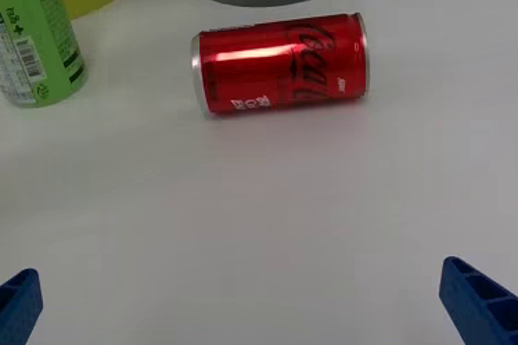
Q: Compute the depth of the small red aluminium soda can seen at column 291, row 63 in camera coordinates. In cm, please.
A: 32.1 cm
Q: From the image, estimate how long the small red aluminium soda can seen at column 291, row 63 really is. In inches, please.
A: 4.0 in
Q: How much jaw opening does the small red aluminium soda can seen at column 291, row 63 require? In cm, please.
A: 5.2 cm
